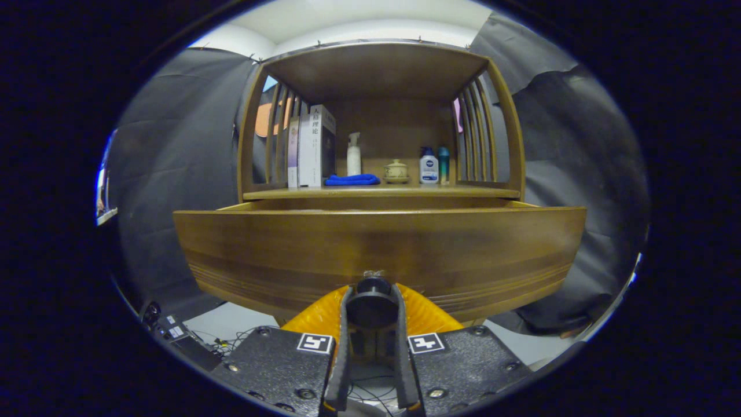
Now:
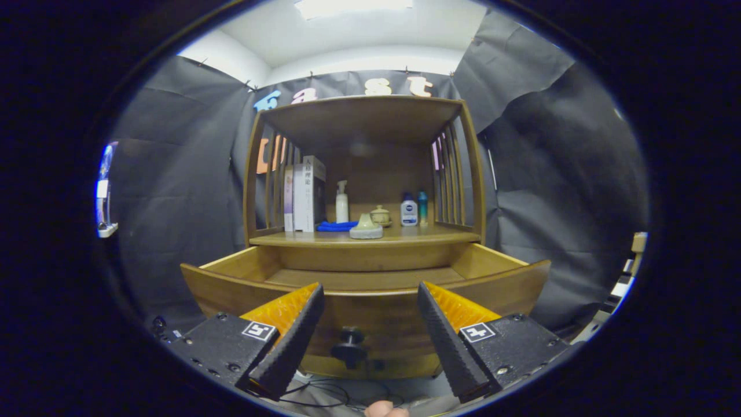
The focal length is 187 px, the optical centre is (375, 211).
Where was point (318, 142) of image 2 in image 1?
[327, 95]
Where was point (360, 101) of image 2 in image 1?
[374, 47]
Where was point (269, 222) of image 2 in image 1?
[269, 177]
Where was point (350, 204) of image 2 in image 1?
[363, 158]
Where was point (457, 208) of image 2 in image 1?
[487, 164]
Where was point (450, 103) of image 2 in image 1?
[475, 57]
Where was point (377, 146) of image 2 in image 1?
[393, 100]
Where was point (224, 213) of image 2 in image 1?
[227, 182]
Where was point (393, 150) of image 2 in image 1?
[411, 105]
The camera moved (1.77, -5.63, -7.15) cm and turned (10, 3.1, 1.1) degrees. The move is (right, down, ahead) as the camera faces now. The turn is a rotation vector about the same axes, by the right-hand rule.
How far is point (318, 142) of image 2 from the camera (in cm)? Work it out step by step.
In image 1: (327, 95)
Lens distortion: too large to triangulate
Estimated depth ≈ 62.0 cm
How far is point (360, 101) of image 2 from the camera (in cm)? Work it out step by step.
In image 1: (374, 47)
Lens distortion: too large to triangulate
Estimated depth ≈ 36.8 cm
